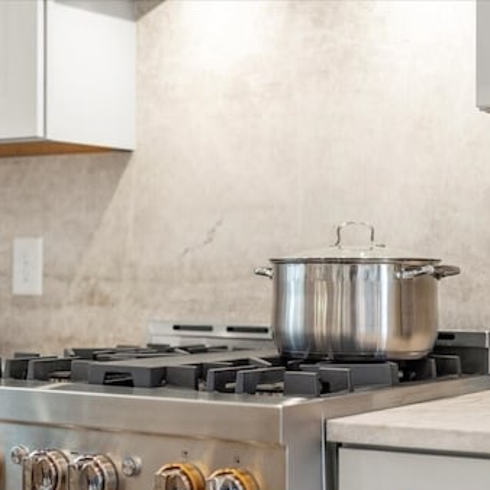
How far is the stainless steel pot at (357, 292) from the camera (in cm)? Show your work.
Opposite edges: (253, 271), (460, 270)
Real span ~ 35.5 cm
Apparent span = sqrt((460 - 253)**2 + (271 - 270)**2) = 207 px
Focal length ~ 1200 px
Depth = focal length * real span / apparent span = 1200 * 35.5 / 207 = 205.8 cm
